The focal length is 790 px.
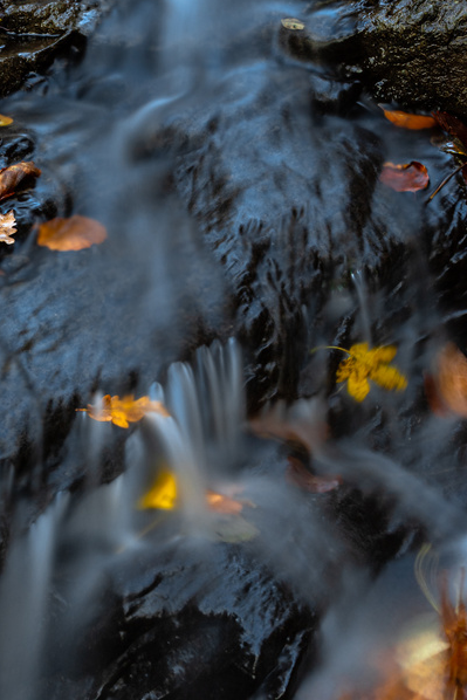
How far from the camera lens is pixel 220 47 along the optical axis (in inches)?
139

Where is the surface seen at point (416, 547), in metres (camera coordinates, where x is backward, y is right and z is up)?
(-2.72, 0.60, -0.64)

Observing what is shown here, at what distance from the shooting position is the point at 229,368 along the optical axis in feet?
9.00

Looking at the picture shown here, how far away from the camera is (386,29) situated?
322 centimetres

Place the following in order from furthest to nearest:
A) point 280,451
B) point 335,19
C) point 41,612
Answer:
point 335,19
point 280,451
point 41,612

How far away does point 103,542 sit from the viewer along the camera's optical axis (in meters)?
2.49

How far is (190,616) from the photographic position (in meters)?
2.42

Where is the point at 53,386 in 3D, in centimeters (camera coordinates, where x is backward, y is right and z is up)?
(-247, -57, -11)

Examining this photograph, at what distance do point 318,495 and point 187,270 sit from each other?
2.97 feet

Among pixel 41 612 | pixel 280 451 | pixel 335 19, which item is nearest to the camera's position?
pixel 41 612

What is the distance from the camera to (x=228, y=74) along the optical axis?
339 centimetres

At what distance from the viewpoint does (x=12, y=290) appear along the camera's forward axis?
2635mm

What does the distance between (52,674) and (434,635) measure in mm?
1144

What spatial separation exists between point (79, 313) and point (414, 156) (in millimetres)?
1522

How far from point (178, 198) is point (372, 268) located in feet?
2.61

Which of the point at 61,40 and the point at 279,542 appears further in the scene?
the point at 61,40

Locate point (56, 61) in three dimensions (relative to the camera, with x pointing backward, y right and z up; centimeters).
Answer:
(-330, -77, 126)

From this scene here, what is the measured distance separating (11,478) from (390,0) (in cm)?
247

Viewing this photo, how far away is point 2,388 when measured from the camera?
240 cm

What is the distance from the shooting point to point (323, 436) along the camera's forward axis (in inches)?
114

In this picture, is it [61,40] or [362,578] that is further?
[61,40]

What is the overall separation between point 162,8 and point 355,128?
3.82 ft

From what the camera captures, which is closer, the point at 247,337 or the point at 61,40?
the point at 247,337
